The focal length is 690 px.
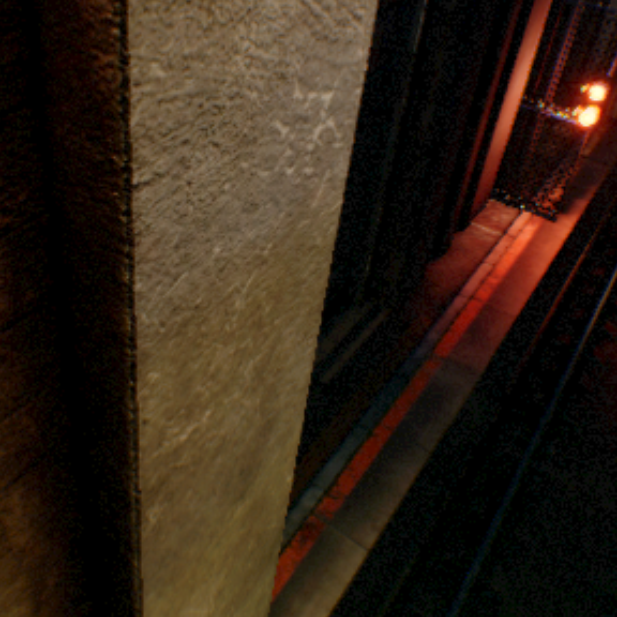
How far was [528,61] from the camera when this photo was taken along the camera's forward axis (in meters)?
14.3

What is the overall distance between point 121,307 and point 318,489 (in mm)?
8349

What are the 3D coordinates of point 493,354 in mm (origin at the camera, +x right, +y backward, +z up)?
(3390, -13440, -761)

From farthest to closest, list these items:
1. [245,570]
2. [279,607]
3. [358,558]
[358,558], [279,607], [245,570]

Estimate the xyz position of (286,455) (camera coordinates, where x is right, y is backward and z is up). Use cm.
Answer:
(-17, -467, -93)

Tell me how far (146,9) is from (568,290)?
1674 centimetres

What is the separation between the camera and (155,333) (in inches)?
99.1

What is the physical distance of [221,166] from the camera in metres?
2.38

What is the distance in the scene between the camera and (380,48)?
964cm

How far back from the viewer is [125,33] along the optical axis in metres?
1.70

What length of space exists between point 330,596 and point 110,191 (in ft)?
26.8

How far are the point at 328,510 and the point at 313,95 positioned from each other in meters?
8.19

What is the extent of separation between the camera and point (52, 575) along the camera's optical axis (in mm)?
3484

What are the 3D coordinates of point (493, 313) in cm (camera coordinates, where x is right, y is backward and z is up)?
(352, -1382, -1)

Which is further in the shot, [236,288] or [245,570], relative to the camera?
[245,570]

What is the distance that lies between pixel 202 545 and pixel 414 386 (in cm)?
839

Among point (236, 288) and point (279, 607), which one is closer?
point (236, 288)

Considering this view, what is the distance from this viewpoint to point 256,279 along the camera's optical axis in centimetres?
306

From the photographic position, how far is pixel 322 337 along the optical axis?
12649mm

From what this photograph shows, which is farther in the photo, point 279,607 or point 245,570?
point 279,607

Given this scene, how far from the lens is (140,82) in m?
1.82

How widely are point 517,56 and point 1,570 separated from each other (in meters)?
13.1

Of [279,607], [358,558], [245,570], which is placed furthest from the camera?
[358,558]
